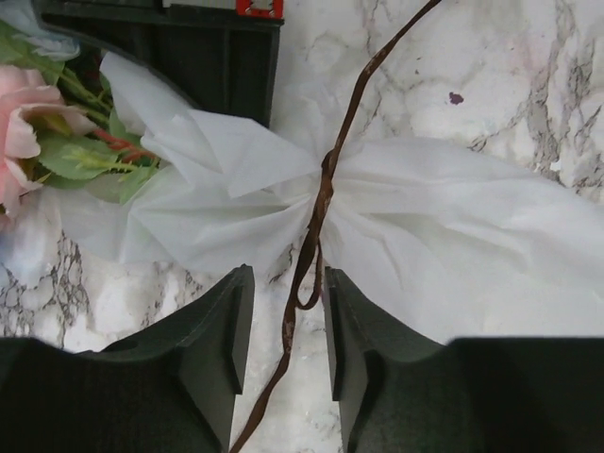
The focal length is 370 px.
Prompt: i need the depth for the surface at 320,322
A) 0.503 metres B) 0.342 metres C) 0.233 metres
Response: C

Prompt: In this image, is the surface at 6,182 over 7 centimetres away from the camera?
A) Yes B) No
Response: A

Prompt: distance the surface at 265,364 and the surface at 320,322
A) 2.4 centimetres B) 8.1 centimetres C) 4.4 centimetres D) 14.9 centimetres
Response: C

